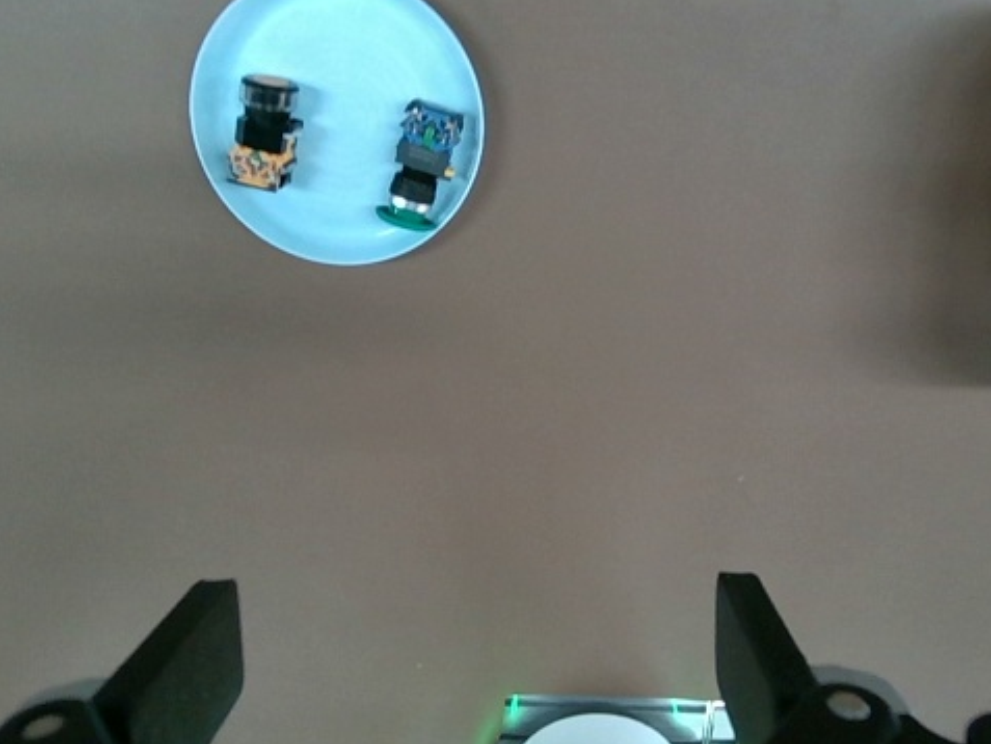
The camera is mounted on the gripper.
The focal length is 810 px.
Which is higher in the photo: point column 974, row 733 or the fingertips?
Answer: the fingertips
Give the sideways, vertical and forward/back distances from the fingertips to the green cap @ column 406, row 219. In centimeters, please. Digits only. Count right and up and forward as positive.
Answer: [-7.2, 7.5, 35.7]
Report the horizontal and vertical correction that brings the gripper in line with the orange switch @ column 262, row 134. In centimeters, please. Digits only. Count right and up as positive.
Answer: [-15.8, 12.7]
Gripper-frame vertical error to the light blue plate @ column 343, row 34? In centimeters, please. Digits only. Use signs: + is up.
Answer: 19.0
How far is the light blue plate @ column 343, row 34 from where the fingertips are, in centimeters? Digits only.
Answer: 41.6
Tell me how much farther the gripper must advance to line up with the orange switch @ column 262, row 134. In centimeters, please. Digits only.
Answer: 34.3
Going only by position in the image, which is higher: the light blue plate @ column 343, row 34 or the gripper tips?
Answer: the light blue plate @ column 343, row 34
